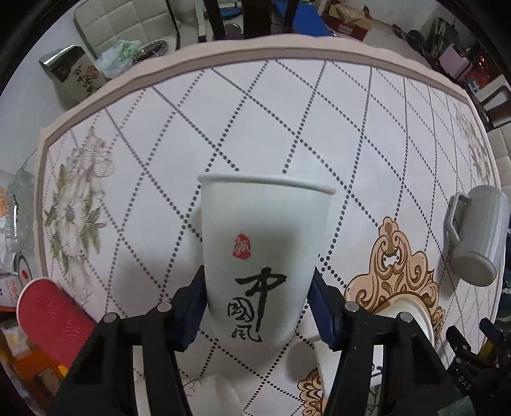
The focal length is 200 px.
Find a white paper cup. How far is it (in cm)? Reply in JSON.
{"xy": [262, 255], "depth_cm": 7.8}
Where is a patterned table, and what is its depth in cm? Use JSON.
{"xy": [287, 122], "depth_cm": 15.7}
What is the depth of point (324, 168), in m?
0.15
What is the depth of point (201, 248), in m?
0.15
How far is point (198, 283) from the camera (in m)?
0.09
